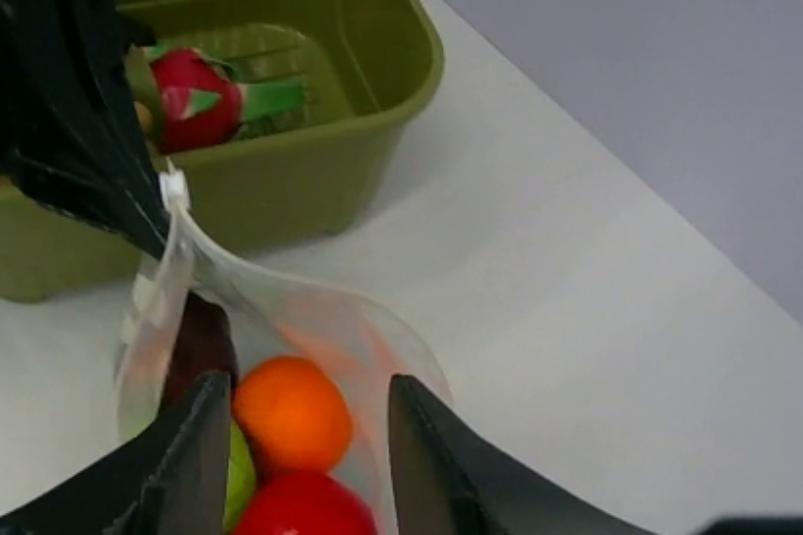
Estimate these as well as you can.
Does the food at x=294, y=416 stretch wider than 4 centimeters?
Yes.
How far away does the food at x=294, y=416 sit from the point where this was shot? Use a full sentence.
The food at x=294, y=416 lies at roughly 43.1 centimeters from the camera.
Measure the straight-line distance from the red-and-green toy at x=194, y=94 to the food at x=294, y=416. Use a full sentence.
The straight-line distance between the red-and-green toy at x=194, y=94 and the food at x=294, y=416 is 26.3 centimeters.
